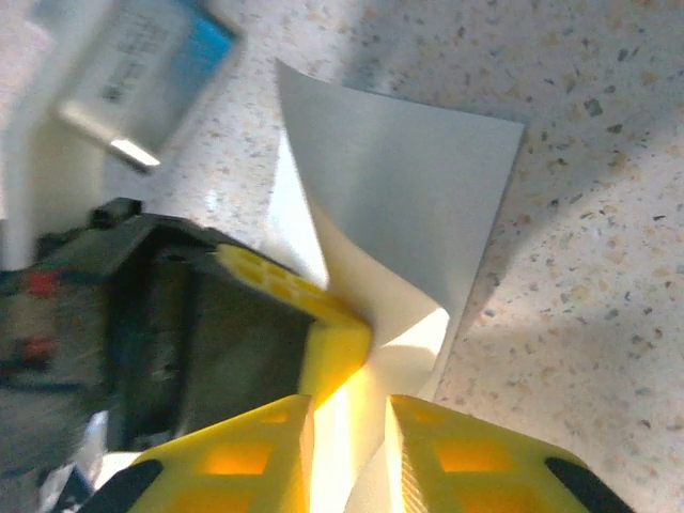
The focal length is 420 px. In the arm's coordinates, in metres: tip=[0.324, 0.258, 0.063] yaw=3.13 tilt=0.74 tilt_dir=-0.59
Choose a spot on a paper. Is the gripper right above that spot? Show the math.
Paper: at (390, 184)
Where the gripper would land: (452, 355)
Error right in the image ≈ -0.023 m
Error up in the image ≈ 0.057 m
Image right, in the arm's axes = (cos(yaw), sin(yaw)) = (cos(3.13), sin(3.13)) = (-1.000, 0.012)
Image up, in the arm's axes = (-sin(yaw), cos(yaw)) = (-0.012, -1.000)
Move = error right × image right + error up × image up = -0.023 × (-1.000, 0.012) + 0.057 × (-0.012, -1.000) = (0.022, -0.057) m
Goal = tip + move = (0.324, 0.258) + (0.022, -0.057) = (0.346, 0.201) m
Distance to move = √(0.022² + (-0.057)²) = 0.061 m
Lined up (within 0.02 m)? 0.061 ≥ 0.02, so no
